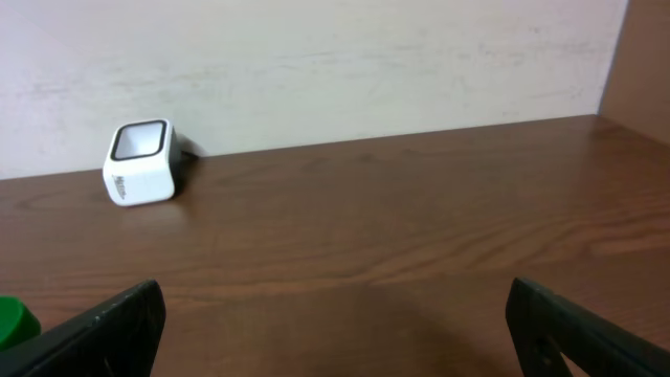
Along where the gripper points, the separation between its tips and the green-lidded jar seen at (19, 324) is 10.5 cm.
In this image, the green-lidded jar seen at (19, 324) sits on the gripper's left.
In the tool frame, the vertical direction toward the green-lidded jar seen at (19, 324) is down.
